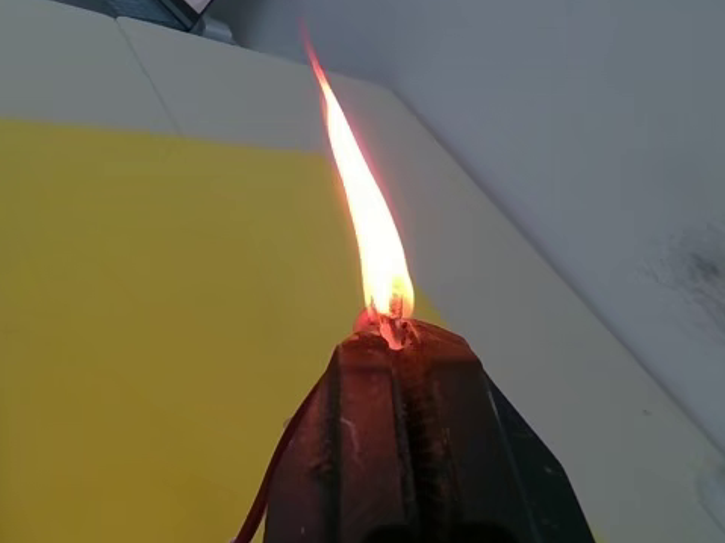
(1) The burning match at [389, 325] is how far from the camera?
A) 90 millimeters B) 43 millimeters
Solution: A
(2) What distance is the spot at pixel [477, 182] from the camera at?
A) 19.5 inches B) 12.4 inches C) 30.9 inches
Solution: C
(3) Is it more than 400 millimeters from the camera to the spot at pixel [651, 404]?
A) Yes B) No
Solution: A
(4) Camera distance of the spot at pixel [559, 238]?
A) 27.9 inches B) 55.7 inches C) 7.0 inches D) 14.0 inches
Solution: A
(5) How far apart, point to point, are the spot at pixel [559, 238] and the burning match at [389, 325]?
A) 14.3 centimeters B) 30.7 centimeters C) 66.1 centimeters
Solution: C
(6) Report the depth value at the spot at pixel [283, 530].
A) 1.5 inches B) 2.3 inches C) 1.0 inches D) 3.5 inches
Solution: B
